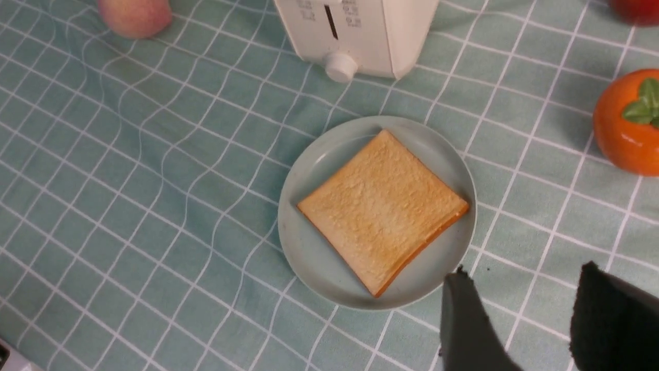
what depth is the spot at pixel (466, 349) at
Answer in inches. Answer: 3.3 in.
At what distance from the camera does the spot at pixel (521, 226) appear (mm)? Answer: 417 mm.
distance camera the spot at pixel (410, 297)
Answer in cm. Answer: 41.0 cm.
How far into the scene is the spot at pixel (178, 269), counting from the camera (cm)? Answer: 49.0 cm.
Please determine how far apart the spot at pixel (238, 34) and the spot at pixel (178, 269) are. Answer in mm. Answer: 292 mm.
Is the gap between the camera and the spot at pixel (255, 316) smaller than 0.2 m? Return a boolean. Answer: False
